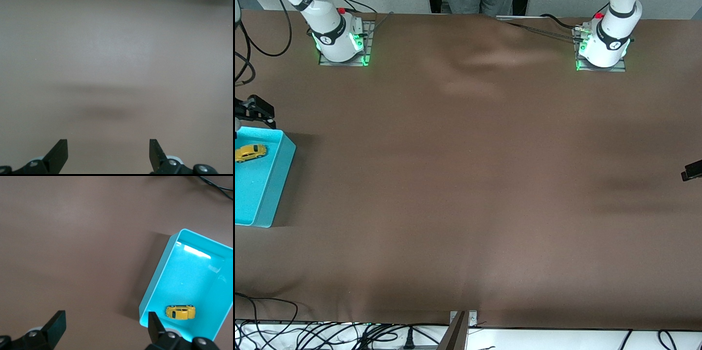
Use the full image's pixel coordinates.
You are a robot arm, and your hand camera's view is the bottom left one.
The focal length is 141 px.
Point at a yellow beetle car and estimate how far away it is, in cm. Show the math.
Pixel: (180, 312)
Opposite edges: (165, 312), (195, 312)
Size in pixels = 195 − 165 = 30 px
True size ≈ 10.4 cm
Depth = focal length × true size ÷ size in pixels = 141 × 10.4 ÷ 30 = 48.9 cm
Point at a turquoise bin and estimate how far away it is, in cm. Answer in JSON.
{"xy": [156, 281], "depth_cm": 43.7}
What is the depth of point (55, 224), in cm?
50.4
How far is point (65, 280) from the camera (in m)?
0.526
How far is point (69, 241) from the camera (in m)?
0.509
